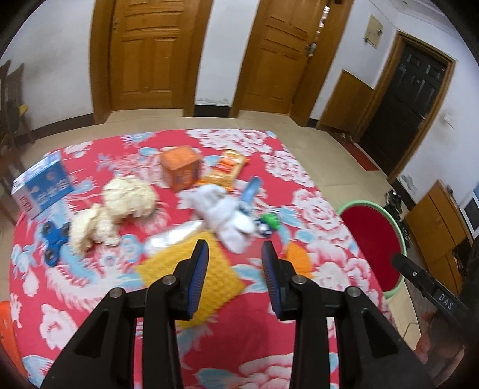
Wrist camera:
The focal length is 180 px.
What does the orange box at pixel (x=180, y=162) measure across? Answer in a sentence. The estimated width of the orange box at pixel (x=180, y=162) is 54 millimeters.
What is the distance between the camera and the orange box at pixel (x=180, y=162)? Answer in a sentence. Seen from the camera, the orange box at pixel (x=180, y=162) lies at a depth of 232 millimeters.
